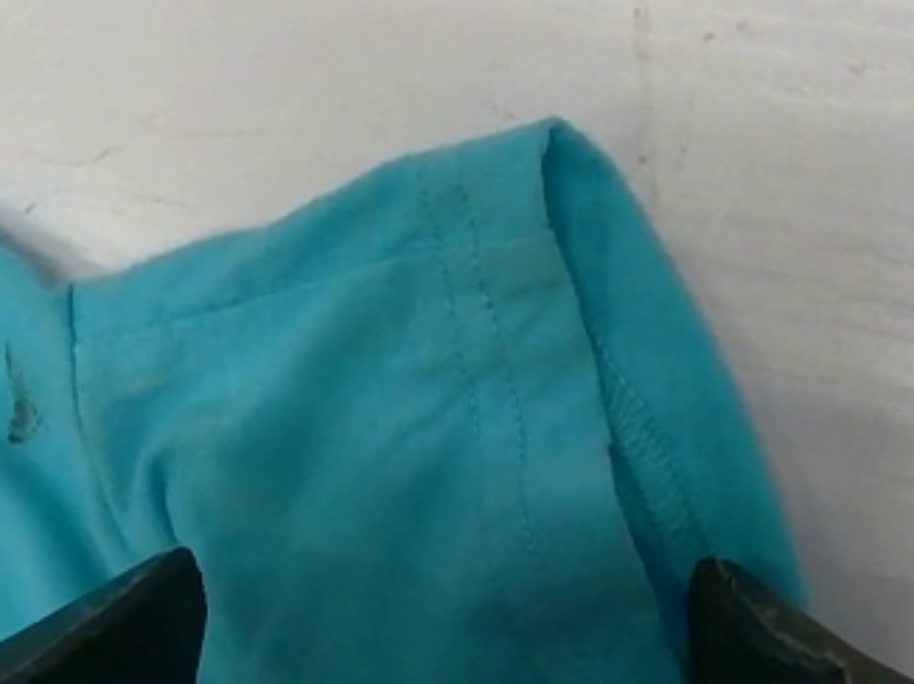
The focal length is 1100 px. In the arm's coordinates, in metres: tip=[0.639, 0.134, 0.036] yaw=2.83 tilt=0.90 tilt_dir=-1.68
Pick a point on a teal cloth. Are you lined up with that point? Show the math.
Teal cloth: at (427, 413)
Where the gripper would land if it went straight down: (456, 575)
Offset right in the image ≈ -0.004 m
Offset up in the image ≈ 0.023 m
Image right, in the arm's axes = (cos(yaw), sin(yaw)) = (cos(2.83), sin(2.83)) = (-0.952, 0.307)
Image up, in the arm's axes = (-sin(yaw), cos(yaw)) = (-0.307, -0.952)
Move = offset right · image right + offset up · image up = -0.004 · (-0.952, 0.307) + 0.023 · (-0.307, -0.952) = (-0.003, -0.023) m
Goal = tip + move = (0.639, 0.134) + (-0.003, -0.023) = (0.636, 0.111) m
Length of the move = √((-0.003)² + (-0.023)²) = 0.023 m
Lined up (within 0.02 m)? 0.023 ≥ 0.02, so no
